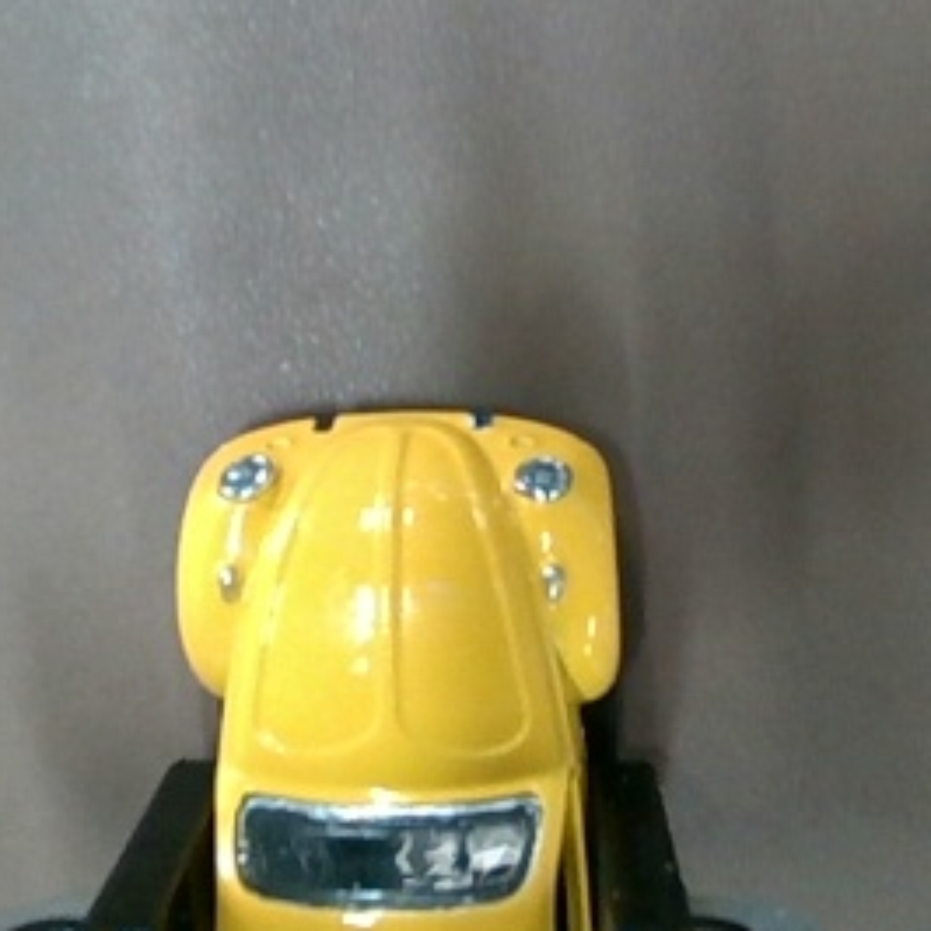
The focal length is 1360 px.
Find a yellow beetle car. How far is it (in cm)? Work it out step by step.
Position in the image: (400, 621)
Endpoints: (218, 778), (582, 778)
Size in the image = 582 - 218 = 364 px
Physical size ≈ 3.5 cm
Distance from the camera = focal length · physical size / size in the image = 1360 · 3.5 / 364 = 13.1 cm
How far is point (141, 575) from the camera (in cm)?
15.2
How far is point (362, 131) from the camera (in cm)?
14.4
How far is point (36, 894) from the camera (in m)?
0.16
